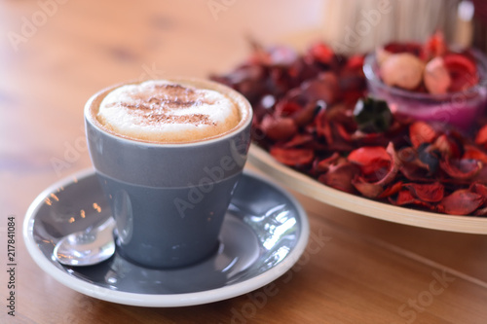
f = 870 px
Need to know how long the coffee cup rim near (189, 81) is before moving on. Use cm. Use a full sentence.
End to end, the coffee cup rim near (189, 81) spans about 8.5 cm.
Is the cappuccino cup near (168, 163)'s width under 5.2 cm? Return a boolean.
false
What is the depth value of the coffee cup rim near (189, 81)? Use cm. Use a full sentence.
The coffee cup rim near (189, 81) sits 47.1 cm from the camera.
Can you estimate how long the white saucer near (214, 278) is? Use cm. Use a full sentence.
The maximum extent of the white saucer near (214, 278) is roughly 14.3 cm.
